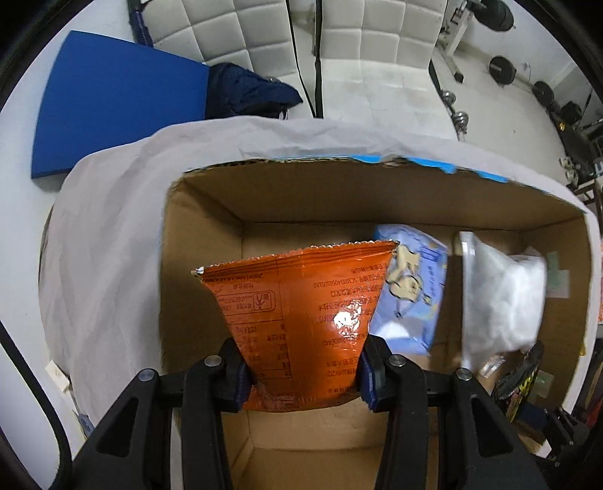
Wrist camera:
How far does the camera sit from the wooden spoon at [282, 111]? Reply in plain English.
I don't see any wooden spoon in this image.
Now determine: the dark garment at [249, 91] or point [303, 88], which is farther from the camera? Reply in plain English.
Point [303, 88], I'd say.
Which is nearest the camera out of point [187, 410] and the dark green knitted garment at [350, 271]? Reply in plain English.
This image doesn't seem to have a dark green knitted garment in it.
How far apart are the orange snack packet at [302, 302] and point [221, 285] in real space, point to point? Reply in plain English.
Straight line: 1.1in.
